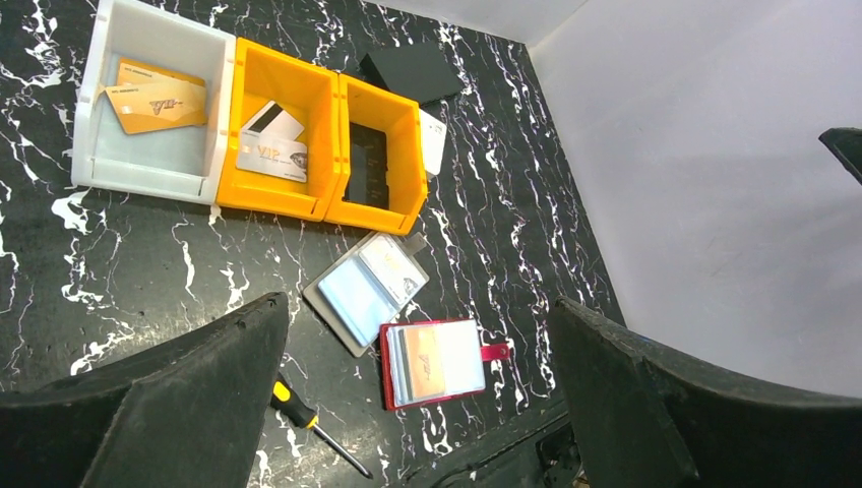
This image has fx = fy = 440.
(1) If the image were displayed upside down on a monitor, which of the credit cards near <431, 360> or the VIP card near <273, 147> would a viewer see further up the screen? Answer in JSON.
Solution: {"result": "the credit cards"}
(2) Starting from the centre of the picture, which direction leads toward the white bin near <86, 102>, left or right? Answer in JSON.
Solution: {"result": "left"}
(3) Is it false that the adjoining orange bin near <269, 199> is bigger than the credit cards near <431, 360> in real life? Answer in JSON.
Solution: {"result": "no"}
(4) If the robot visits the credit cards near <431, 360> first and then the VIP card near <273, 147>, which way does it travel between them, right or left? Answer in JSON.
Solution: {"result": "left"}
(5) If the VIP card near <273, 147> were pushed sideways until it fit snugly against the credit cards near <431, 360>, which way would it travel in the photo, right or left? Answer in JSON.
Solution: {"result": "right"}
